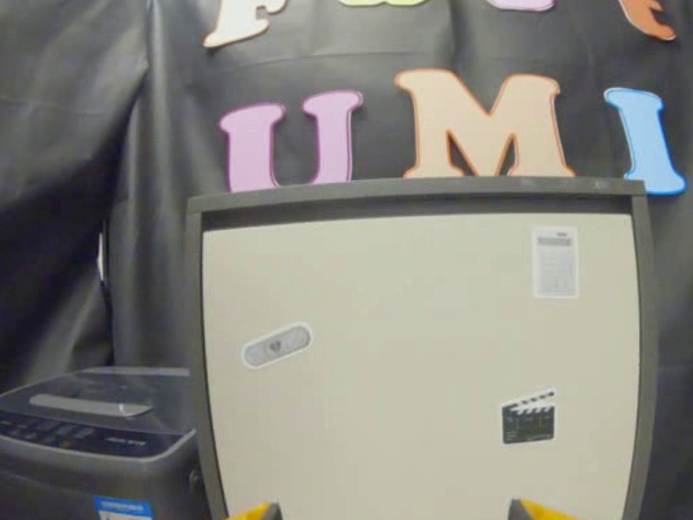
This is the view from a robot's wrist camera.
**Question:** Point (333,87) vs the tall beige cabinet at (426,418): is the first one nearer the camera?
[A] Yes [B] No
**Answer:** [B] No

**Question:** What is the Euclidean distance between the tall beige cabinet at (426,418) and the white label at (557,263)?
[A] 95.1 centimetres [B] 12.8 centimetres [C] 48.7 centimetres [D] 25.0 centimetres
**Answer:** [B] 12.8 centimetres

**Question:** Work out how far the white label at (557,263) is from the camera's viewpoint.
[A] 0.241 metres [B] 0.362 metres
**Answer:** [A] 0.241 metres

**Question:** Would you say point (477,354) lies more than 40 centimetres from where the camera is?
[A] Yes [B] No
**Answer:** [B] No

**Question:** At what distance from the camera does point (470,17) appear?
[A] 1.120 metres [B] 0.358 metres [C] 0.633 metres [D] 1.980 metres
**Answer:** [C] 0.633 metres

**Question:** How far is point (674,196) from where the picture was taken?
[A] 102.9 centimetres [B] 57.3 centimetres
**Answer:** [B] 57.3 centimetres

